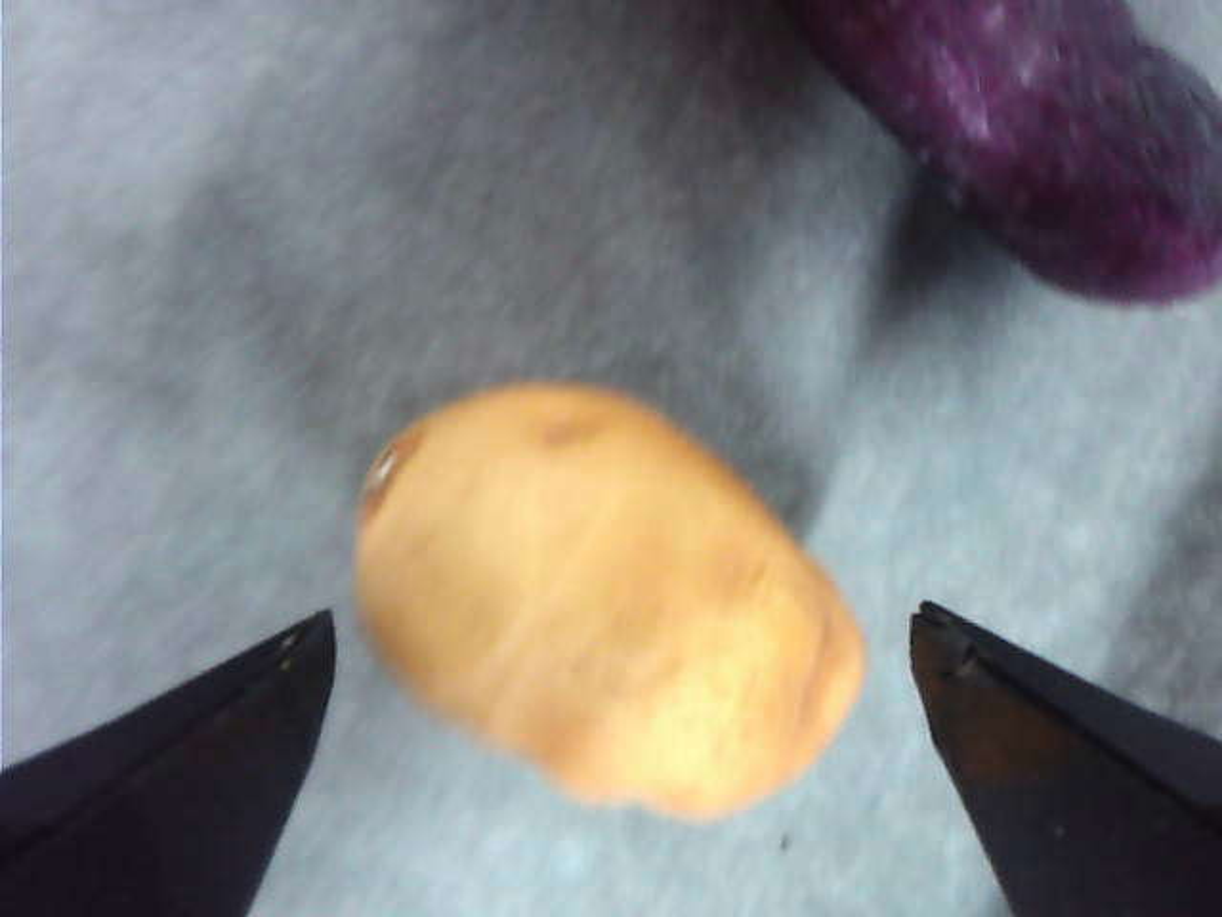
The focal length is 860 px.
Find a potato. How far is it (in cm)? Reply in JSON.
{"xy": [579, 587], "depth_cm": 12.0}
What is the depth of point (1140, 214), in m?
0.156
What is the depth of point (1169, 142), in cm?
15.5
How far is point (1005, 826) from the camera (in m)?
0.108
